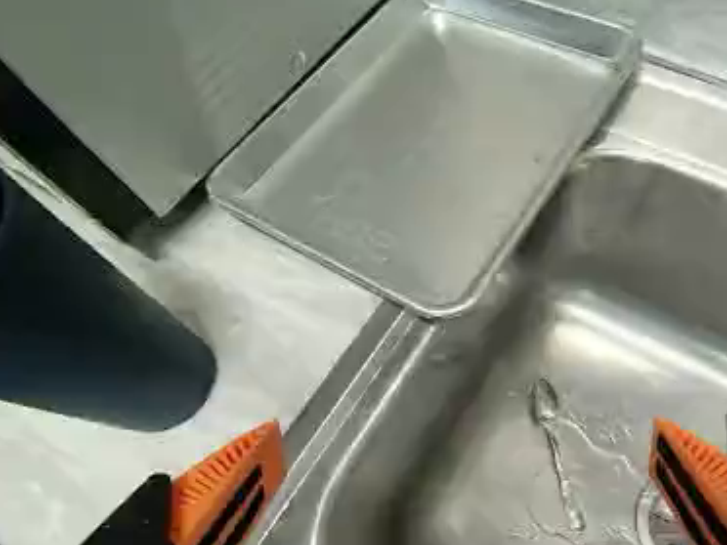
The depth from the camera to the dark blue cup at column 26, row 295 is 8.3 inches.
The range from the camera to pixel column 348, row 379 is 12.6 inches.
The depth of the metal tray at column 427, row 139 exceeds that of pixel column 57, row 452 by 2.7 inches.
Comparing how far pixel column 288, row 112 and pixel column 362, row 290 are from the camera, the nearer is pixel column 362, row 290.
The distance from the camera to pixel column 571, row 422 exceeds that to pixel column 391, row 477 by 3.6 inches.
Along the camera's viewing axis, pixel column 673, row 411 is 16.9 inches out.
